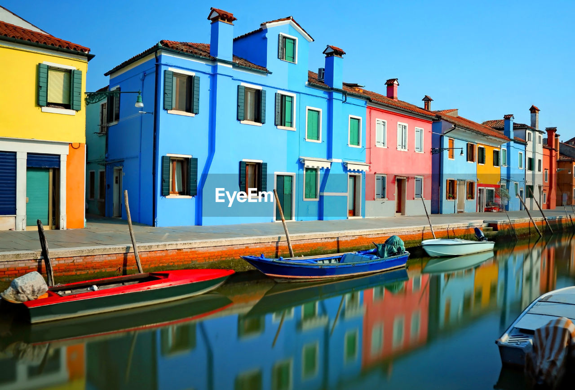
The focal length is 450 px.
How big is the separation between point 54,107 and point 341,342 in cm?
1044

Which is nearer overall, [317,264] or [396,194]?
[317,264]

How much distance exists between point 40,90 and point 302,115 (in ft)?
30.8

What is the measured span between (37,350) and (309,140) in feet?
43.6

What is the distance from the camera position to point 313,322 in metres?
9.11

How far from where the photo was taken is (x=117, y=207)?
17.1m

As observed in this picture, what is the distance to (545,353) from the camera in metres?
5.68

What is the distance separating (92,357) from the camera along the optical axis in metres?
6.80

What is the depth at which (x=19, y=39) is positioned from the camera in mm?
12141

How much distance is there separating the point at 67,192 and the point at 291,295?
24.4ft

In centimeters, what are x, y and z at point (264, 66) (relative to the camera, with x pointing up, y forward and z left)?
(486, 1698, 87)

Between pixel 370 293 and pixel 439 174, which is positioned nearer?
pixel 370 293

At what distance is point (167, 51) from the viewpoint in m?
14.1

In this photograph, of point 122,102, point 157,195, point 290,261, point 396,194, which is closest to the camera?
point 290,261

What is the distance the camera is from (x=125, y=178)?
16250mm

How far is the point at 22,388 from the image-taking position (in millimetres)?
5848

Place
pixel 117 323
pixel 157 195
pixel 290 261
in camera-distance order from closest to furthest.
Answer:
1. pixel 117 323
2. pixel 290 261
3. pixel 157 195

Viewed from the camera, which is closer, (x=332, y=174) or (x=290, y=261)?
(x=290, y=261)

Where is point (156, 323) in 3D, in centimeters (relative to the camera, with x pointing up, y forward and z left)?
(-239, 837, 243)

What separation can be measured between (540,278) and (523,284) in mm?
1449

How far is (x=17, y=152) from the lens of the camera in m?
12.4

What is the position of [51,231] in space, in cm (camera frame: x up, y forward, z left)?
(-101, 1233, 645)

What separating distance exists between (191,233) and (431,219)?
13.0 m
